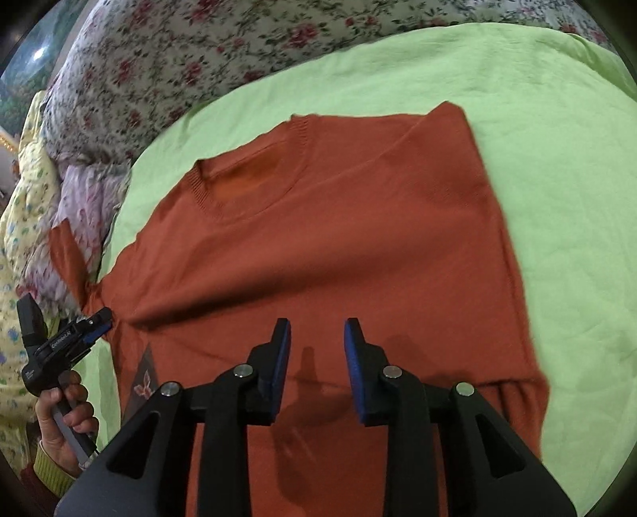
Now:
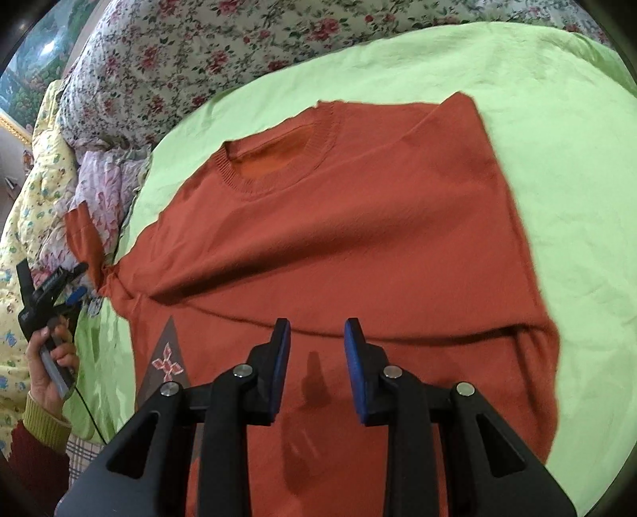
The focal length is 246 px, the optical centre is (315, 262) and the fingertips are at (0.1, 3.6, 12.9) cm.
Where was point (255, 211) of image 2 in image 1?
[226, 237]
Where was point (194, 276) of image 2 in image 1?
[167, 306]
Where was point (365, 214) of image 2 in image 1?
[339, 245]
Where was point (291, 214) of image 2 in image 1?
[264, 242]
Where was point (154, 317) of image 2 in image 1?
[133, 343]
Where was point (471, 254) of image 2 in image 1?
[456, 294]
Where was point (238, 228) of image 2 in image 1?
[210, 255]
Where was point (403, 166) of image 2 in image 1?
[384, 188]
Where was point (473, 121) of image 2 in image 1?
[462, 134]
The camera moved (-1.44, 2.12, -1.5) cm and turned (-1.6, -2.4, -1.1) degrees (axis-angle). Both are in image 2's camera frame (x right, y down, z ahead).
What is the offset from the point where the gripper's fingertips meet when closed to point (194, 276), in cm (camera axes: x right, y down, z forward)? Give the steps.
Same point in image 1: (167, 306)
Lens distortion: too large to triangulate
Depth ≈ 24.0 cm
Right of the camera ≈ -12.9 cm
Down from the camera ≈ 1.5 cm
Offset = (right, down, depth) - fingertips = (-12.9, 1.5, 24.0) - (0.1, 3.6, 12.9) = (-13.0, -2.1, 11.1) cm
If I closed now, would that point be between the fingertips? no
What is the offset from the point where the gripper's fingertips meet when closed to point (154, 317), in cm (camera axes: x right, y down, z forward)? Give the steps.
Same point in image 1: (133, 343)
Lens distortion: too large to triangulate
Depth ≈ 27.3 cm
Right of the camera ≈ -21.7 cm
Down from the camera ≈ 7.5 cm
Offset = (right, down, depth) - fingertips = (-21.7, 7.5, 27.3) - (0.1, 3.6, 12.9) = (-21.8, 3.9, 14.4) cm
If I closed now, would that point be between the fingertips? no
